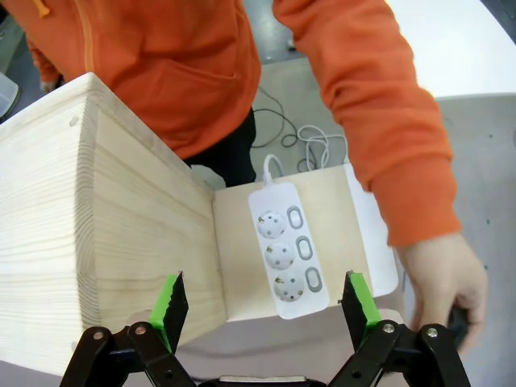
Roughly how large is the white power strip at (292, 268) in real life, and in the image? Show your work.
Actual size ~ 17.8 cm
Opposite edges: (268, 184), (306, 314)
Size in pixels = sqrt((306 - 268)**2 + (314 - 184)**2) = 135 px
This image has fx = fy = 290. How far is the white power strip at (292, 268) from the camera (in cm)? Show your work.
Distance = focal length * actual size / size in pixels = 290 * 17.8 / 135 = 38.2 cm
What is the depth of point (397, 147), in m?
0.204
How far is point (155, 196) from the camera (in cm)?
25.3
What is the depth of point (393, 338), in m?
0.082
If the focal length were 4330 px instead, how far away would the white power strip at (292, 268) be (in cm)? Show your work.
Distance = focal length * actual size / size in pixels = 4330 * 17.8 / 135 = 570.9 cm
